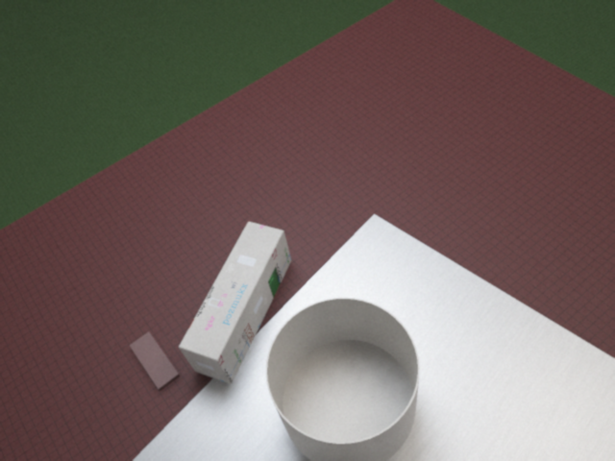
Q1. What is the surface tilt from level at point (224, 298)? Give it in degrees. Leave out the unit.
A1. 0

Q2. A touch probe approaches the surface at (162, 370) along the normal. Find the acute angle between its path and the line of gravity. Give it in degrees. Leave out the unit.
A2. 0

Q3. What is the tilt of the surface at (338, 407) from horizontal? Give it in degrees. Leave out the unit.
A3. 0

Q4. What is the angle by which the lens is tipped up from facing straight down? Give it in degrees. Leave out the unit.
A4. 37

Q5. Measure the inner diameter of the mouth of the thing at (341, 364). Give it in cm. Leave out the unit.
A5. 12.1

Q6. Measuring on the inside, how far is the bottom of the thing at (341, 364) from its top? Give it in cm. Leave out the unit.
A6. 8.2

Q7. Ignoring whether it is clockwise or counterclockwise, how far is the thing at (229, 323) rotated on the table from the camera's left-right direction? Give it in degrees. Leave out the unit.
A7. 68

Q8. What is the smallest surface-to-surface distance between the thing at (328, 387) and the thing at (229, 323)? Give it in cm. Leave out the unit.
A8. 4.9

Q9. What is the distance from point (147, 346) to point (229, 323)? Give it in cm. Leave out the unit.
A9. 11.0

